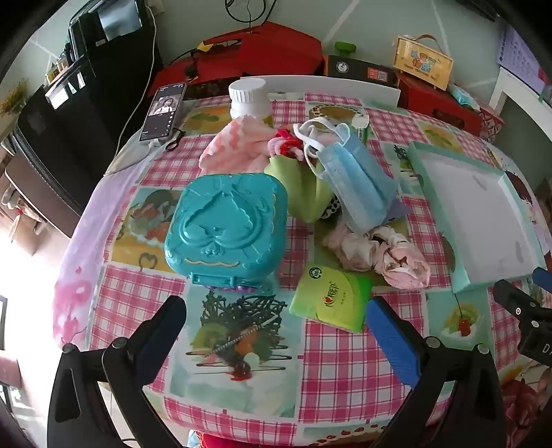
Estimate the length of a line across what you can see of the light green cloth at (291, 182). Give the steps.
Physical span ≈ 6.4 cm
Endpoints: (269, 162), (322, 212)
Span in the image = √((322 − 269)² + (212 − 162)²) = 73 px
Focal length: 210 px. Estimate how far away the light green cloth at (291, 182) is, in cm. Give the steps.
Depth = focal length × physical span ÷ span in the image = 210 × 6.4 ÷ 73 = 18.4 cm
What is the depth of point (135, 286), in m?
0.192
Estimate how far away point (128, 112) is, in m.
0.420
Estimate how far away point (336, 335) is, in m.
0.162
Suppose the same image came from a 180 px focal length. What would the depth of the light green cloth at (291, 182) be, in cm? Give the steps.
Depth = focal length × physical span ÷ span in the image = 180 × 6.4 ÷ 73 = 15.8 cm
